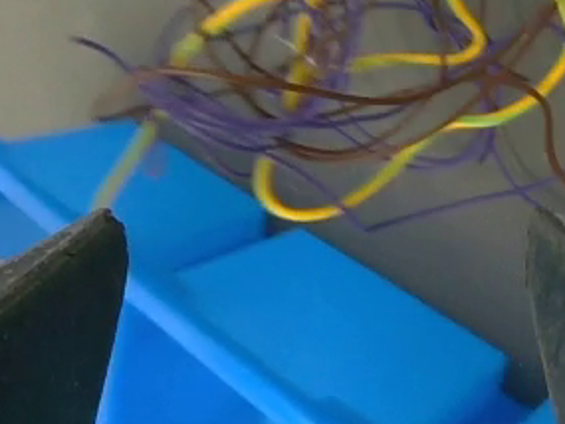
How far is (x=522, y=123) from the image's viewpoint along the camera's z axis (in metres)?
0.31

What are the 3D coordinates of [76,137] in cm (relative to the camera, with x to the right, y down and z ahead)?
(-11.9, -4.4, 46.0)

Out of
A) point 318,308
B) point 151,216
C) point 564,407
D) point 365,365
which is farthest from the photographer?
point 151,216

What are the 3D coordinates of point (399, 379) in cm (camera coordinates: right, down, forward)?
(4.7, 6.6, 31.8)

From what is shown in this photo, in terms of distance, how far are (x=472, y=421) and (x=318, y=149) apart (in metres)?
0.15

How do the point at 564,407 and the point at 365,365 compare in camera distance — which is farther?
the point at 365,365

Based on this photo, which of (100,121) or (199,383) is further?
(100,121)

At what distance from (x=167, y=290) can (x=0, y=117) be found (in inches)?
13.96

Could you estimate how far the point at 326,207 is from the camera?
0.40m

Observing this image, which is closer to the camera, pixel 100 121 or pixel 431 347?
pixel 431 347

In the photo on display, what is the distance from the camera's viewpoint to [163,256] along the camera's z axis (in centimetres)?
36.9

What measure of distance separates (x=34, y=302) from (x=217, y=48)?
0.34 m

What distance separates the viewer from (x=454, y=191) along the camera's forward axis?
0.34 m

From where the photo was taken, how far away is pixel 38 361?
0.11m

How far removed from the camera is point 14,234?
48.0 centimetres

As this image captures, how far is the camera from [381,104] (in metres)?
0.35

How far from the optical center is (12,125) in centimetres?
61.0

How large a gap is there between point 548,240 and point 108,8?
1.345 ft

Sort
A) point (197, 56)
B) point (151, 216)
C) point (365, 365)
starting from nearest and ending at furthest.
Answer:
point (365, 365) < point (151, 216) < point (197, 56)

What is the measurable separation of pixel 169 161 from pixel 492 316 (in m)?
0.20

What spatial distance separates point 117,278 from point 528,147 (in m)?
0.21

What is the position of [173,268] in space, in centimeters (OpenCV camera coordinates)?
(-5.0, 2.5, 37.0)

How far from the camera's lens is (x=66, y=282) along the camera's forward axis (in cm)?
12.0
